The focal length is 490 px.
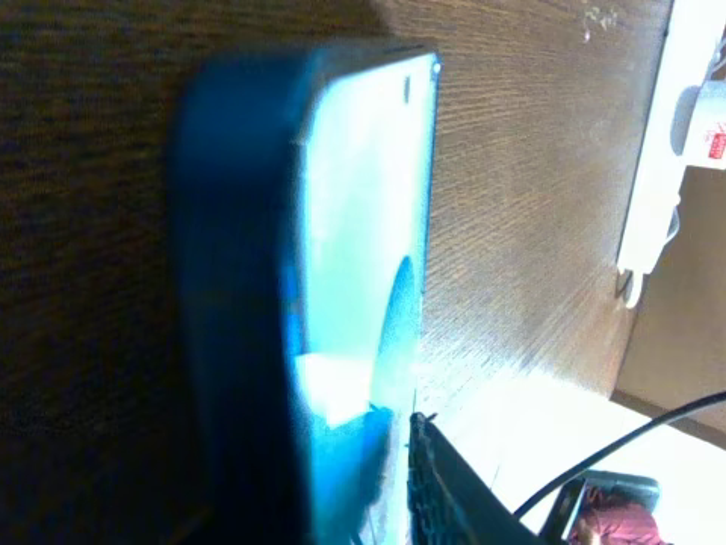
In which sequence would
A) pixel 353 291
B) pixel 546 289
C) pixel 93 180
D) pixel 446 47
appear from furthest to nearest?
pixel 546 289, pixel 446 47, pixel 353 291, pixel 93 180

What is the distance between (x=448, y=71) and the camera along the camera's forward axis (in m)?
0.104

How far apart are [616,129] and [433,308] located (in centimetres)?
19.5

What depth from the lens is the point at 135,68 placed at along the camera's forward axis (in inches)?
2.05

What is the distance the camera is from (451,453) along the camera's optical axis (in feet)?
0.275

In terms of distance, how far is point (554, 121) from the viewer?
17.2 cm

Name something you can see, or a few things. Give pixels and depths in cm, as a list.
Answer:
- strip [670, 137]: 32.9 cm
- phone [360, 227]: 7.1 cm

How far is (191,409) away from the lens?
0.229 ft

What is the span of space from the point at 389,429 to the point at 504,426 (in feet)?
0.485

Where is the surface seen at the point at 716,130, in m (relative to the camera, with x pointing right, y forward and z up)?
(0.221, 0.305, 0.088)

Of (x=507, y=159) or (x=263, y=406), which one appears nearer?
(x=263, y=406)

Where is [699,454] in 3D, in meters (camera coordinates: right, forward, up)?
(0.548, 0.792, -0.297)

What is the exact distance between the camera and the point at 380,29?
0.084 m

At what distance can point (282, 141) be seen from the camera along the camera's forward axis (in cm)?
5.3

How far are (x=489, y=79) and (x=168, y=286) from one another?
0.096m

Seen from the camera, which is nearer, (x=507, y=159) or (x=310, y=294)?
(x=310, y=294)

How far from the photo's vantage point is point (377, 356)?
87 millimetres

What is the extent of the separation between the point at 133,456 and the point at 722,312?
874 millimetres
